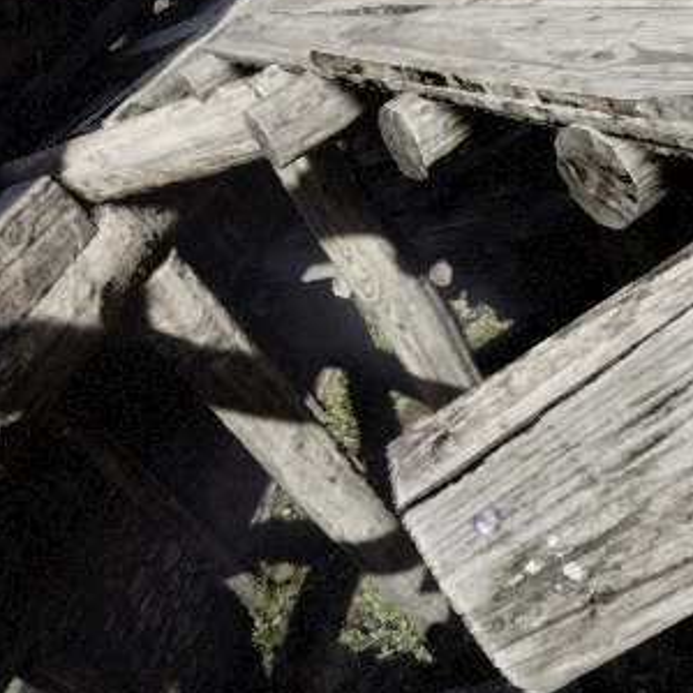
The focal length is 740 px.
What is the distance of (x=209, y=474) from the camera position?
8680mm

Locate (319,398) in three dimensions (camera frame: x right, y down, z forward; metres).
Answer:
(-0.32, 0.74, 10.61)

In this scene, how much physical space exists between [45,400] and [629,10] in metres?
3.49

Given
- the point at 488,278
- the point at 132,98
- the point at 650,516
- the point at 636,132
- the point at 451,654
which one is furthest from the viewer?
the point at 488,278

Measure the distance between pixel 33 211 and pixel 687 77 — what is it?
3.76m

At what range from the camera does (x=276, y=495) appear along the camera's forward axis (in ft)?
31.8

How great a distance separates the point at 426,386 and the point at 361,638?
8.97ft

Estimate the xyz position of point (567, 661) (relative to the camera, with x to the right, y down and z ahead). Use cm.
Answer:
(29, 41, 94)

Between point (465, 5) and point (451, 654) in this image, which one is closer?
point (465, 5)

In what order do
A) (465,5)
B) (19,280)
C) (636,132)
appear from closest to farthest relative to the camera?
(636,132) < (465,5) < (19,280)

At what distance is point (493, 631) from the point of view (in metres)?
0.92

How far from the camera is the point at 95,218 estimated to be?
462cm

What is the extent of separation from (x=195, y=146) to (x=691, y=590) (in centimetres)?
355

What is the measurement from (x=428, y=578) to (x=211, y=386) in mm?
3231

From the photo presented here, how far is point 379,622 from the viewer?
8.00m

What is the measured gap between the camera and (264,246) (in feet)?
32.1

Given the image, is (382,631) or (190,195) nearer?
(190,195)

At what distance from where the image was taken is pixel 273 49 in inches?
124

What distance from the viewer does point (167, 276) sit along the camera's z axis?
492cm

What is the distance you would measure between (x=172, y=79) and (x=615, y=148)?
4354mm

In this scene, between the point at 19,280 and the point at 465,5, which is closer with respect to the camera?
the point at 465,5

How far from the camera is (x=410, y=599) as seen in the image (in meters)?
7.18

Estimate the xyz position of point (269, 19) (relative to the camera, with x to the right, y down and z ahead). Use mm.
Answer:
(-374, -1658, 3802)
